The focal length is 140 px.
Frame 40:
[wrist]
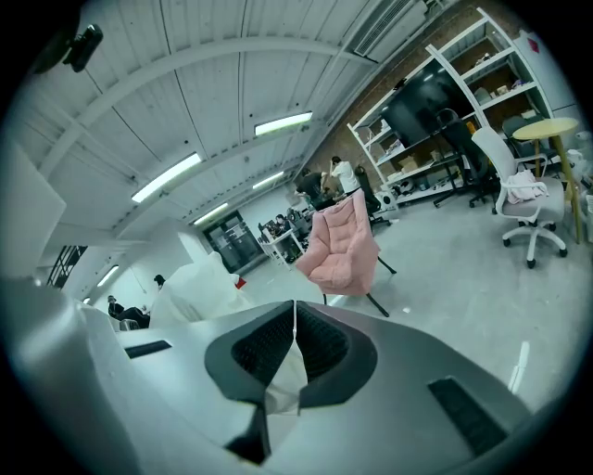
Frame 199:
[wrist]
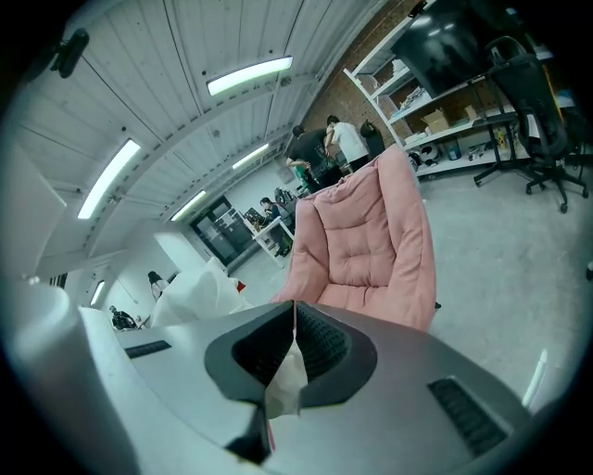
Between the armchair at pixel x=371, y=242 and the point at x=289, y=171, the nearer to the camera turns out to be the armchair at pixel x=371, y=242.
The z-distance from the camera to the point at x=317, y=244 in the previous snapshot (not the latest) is 4.5 feet.
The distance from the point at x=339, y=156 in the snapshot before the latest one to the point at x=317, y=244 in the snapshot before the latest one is 11.4 feet.
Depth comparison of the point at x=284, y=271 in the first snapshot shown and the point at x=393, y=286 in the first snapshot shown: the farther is the point at x=284, y=271 in the first snapshot shown.
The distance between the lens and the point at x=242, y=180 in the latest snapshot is 14.3 feet.
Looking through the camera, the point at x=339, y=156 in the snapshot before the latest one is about 12.0 feet away.
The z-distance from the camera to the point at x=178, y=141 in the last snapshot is 4.9 feet.
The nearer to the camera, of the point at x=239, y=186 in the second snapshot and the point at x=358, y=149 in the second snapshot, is the point at x=358, y=149 in the second snapshot.
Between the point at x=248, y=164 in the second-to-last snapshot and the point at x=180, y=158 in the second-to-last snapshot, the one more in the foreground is the point at x=180, y=158 in the second-to-last snapshot.
